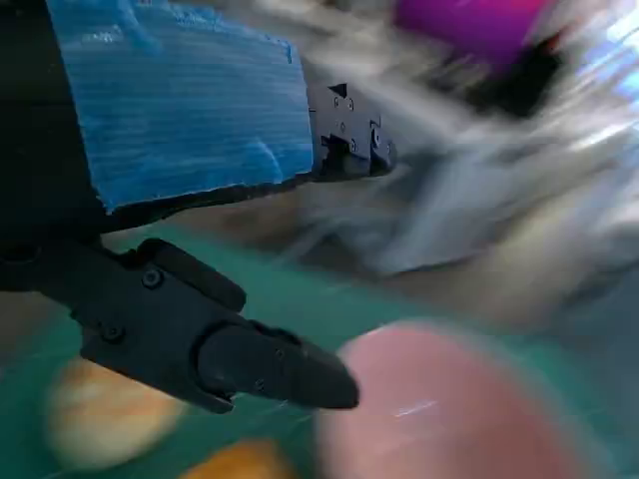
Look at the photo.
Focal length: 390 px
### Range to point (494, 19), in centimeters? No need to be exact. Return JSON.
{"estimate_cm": 129}

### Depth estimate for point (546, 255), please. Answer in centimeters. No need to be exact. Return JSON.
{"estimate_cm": 201}

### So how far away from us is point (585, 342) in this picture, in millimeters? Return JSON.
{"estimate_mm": 990}

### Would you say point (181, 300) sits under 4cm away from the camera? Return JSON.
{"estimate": false}

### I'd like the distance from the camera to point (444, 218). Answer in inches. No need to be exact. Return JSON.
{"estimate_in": 57}

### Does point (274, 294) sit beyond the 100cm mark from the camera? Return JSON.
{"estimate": false}

